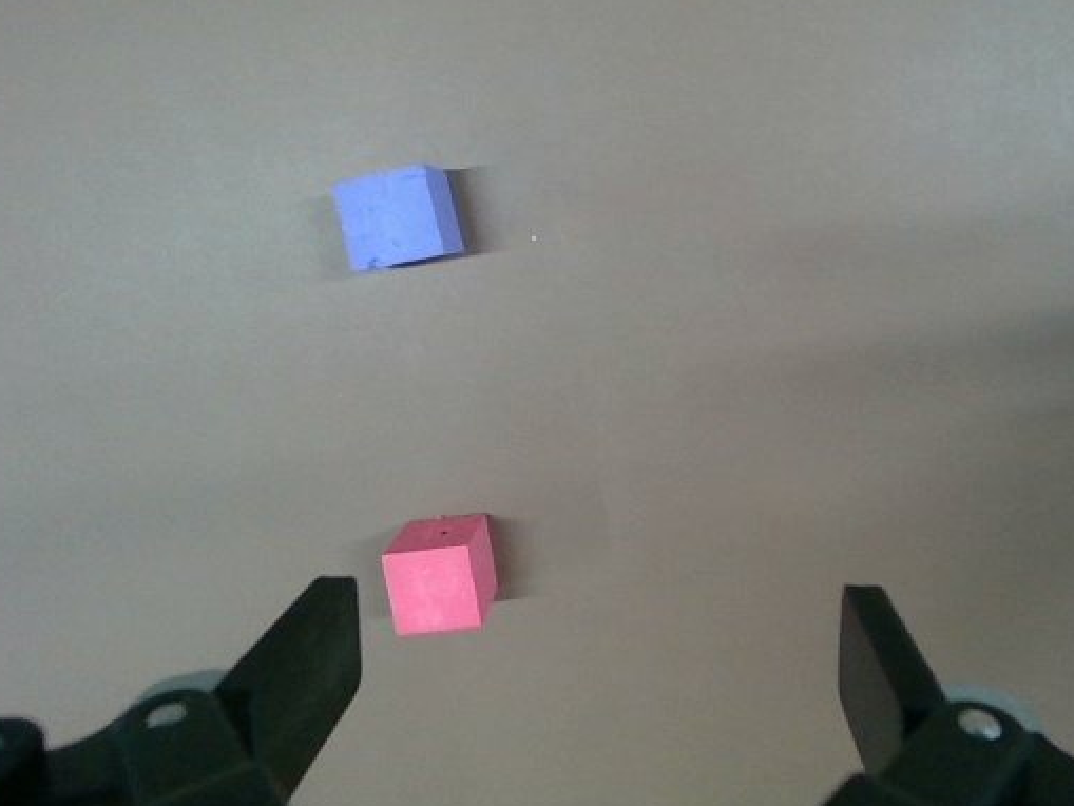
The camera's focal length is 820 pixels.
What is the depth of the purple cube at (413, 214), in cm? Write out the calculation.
Physical size ≈ 8.2 cm
Edges: (341, 230), (459, 205)
Size in pixels = √((459 − 341)² + (230 − 205)²) = 121 px
Distance = focal length × physical size / size in pixels = 820 × 8.2 / 121 = 55.6 cm
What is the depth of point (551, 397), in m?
0.60
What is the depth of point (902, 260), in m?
0.58
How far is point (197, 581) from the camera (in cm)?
61.3
